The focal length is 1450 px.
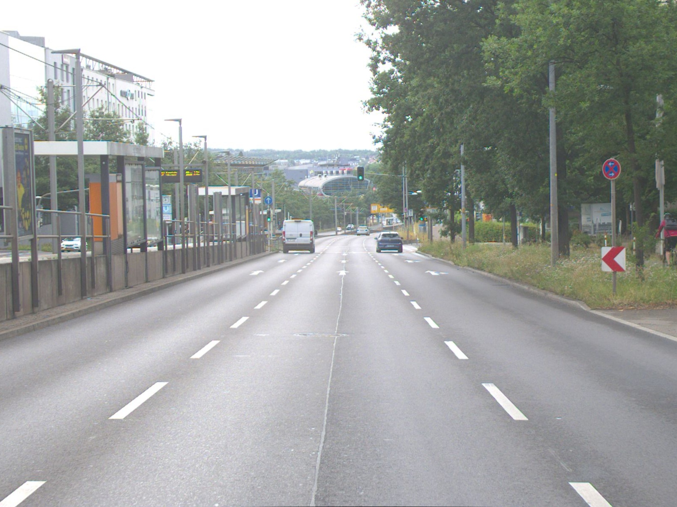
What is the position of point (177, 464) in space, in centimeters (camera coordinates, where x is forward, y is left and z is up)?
(963, 106, -139)

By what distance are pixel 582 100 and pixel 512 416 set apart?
64.6 feet

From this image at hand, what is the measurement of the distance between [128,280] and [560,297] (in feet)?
33.2

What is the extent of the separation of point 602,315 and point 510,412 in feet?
47.3

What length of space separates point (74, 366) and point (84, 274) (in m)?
12.5

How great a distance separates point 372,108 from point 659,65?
145 ft

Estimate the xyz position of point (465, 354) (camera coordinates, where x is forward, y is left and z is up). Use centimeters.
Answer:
(1843, -161, -128)

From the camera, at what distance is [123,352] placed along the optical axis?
732 inches

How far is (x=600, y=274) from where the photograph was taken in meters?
30.2

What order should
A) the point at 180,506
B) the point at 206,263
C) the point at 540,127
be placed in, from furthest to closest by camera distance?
the point at 206,263, the point at 540,127, the point at 180,506

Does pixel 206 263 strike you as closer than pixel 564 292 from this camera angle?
No

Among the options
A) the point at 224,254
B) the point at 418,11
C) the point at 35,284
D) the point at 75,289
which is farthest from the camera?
the point at 224,254

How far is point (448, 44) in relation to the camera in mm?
39835

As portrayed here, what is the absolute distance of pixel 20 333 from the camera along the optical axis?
69.2ft

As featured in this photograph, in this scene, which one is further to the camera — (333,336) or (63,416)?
(333,336)

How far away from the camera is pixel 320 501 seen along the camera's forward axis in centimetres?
846

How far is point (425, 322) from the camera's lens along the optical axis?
25.2 m

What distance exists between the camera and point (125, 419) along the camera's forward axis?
11.9 meters

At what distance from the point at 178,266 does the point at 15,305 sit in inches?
800

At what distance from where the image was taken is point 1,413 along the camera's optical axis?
485 inches

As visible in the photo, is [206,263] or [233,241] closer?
[206,263]

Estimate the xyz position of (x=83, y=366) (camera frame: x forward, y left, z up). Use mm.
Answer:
(16477, 2888, -1270)

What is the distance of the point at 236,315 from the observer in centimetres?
2672
